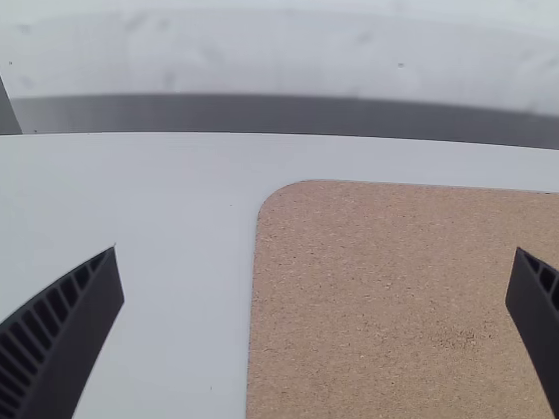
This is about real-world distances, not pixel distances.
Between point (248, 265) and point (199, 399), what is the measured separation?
9.3 centimetres

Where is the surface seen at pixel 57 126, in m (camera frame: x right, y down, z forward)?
(-0.361, -0.133, 0.809)

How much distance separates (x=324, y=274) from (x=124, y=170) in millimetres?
165

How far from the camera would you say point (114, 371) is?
303 mm

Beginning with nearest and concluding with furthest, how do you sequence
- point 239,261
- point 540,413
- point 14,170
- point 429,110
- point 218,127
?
point 540,413
point 239,261
point 14,170
point 429,110
point 218,127

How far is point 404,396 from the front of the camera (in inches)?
11.60

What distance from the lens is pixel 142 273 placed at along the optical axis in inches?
13.46

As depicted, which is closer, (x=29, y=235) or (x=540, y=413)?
(x=540, y=413)

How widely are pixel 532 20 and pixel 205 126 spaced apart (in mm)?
488

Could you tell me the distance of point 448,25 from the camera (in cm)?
62.9

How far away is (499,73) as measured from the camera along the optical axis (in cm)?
68.6

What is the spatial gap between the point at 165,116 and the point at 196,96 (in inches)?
2.55

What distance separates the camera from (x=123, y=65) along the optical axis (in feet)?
2.320

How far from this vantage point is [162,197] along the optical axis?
14.84 inches

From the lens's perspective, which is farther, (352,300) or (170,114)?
(170,114)

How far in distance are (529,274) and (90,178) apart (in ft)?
1.106

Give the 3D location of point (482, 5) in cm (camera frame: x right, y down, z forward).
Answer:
(24.5, -25.2, 59.6)

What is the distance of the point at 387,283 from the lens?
338 mm

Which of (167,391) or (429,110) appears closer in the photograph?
(167,391)

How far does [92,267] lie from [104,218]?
0.844 feet

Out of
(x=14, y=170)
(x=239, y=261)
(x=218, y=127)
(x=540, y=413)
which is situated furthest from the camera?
(x=218, y=127)

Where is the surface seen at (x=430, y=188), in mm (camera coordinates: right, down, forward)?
(107, -15, 383)

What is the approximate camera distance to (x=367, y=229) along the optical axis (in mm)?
362
